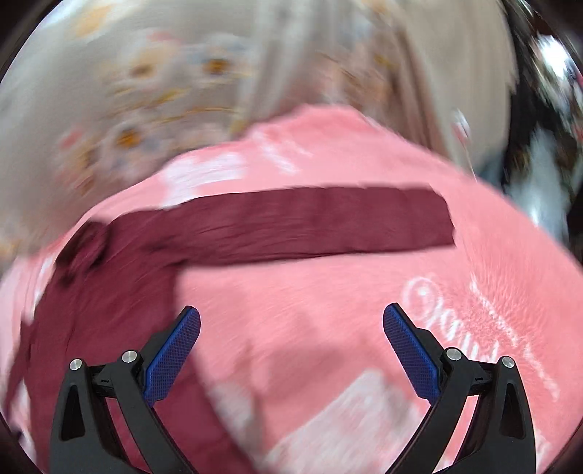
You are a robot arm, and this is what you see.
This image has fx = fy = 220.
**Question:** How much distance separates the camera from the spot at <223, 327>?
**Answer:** 0.227 m.

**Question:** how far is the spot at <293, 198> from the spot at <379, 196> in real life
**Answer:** 0.139 m.

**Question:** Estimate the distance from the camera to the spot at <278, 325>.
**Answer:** 0.218 m.

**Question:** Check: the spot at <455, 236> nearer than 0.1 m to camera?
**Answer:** No.

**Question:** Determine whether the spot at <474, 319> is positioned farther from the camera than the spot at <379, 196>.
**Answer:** No.

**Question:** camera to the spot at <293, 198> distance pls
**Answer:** 0.364 m.

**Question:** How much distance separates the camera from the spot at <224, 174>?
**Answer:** 0.487 m.

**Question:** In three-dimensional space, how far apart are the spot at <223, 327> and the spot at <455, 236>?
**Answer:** 0.318 m.

